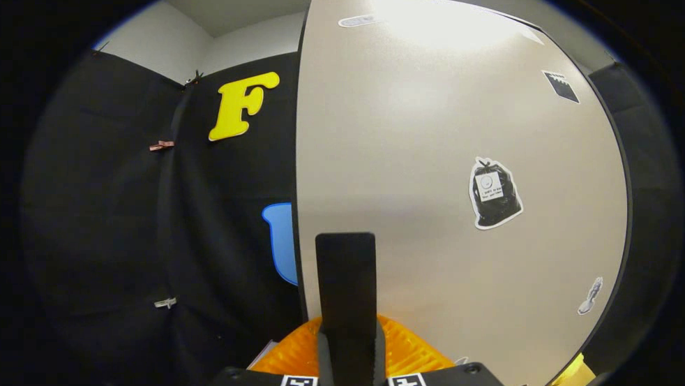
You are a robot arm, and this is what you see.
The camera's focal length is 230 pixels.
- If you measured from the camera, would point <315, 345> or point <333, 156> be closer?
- Point <315, 345>
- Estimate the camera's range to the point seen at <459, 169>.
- 5.1 inches
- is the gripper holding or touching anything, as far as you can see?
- There's something orange right behind the black gripper part at the bottom, but I can't tell if it's being held or touched.
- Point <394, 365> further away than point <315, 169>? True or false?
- False
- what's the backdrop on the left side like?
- It's black fabric hung up against a pale wall.
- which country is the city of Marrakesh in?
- Marrakesh is in Morocco.
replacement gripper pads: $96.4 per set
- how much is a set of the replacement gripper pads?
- A set costs $96.4.
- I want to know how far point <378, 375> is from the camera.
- 2.3 inches
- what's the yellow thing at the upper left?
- A letter F
